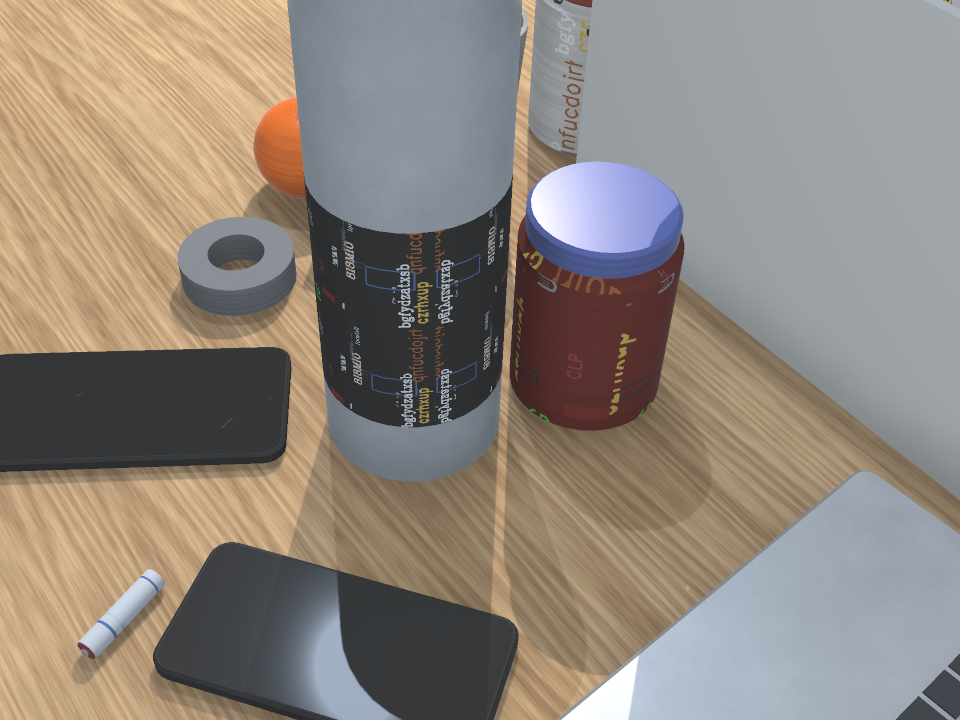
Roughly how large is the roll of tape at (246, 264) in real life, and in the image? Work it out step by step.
Physical size ~ 6.3 cm
Edges: (180, 273), (294, 259)
Size in the image = sqrt((294 - 180)**2 + (273 - 259)**2) = 115 px
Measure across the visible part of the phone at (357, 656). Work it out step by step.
Physical size ~ 14.5 cm
Edges: (179, 606), (500, 696)
Size in the image = sqrt((500 - 179)**2 + (696 - 606)**2) = 333 px
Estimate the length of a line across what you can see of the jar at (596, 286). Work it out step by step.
Physical size ~ 13.3 cm
Edges: (582, 429), (609, 162)
Size in the image = sqrt((609 - 582)**2 + (429 - 162)**2) = 268 px
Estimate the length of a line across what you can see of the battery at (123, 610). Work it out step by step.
Physical size ~ 4.6 cm
Edges: (83, 654), (158, 574)
Size in the image = sqrt((158 - 83)**2 + (654 - 574)**2) = 110 px
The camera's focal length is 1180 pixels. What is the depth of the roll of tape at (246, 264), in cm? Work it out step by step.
Distance = focal length * physical size / size in the image = 1180 * 6.3 / 115 = 64.6 cm
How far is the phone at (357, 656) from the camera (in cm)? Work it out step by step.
Distance = focal length * physical size / size in the image = 1180 * 14.5 / 333 = 51.4 cm
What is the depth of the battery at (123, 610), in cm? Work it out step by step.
Distance = focal length * physical size / size in the image = 1180 * 4.6 / 110 = 49.3 cm
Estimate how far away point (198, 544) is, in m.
0.55
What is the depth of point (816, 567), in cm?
53.1
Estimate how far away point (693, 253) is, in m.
0.67
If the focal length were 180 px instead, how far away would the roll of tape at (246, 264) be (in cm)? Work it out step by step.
Distance = focal length * physical size / size in the image = 180 * 6.3 / 115 = 9.9 cm
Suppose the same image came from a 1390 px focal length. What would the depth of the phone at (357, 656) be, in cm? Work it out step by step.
Distance = focal length * physical size / size in the image = 1390 * 14.5 / 333 = 60.5 cm
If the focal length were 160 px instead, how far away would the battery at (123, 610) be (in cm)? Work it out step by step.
Distance = focal length * physical size / size in the image = 160 * 4.6 / 110 = 6.7 cm
